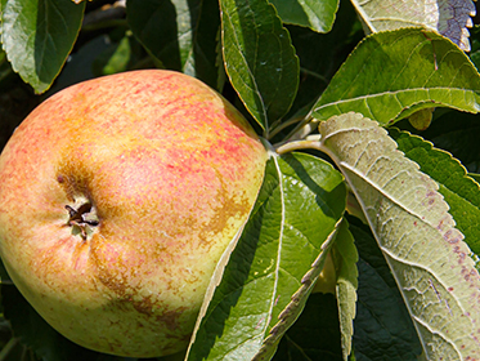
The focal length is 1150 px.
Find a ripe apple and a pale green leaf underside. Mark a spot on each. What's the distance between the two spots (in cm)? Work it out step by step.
Ripe apple: pixel (125, 206), depth ≈ 30.6 cm
Pale green leaf underside: pixel (420, 257), depth ≈ 28.2 cm
Difference across the image ≈ 7.3 cm
Depth difference = 30.6 - 28.2 = 2.4 cm
Straight-line distance = √(difference across the image² + depth difference²) = √(7.3² + 2.4²) = 7.7 cm
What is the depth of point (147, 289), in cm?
30.6
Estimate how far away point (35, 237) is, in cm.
32.1
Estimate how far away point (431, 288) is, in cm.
28.2
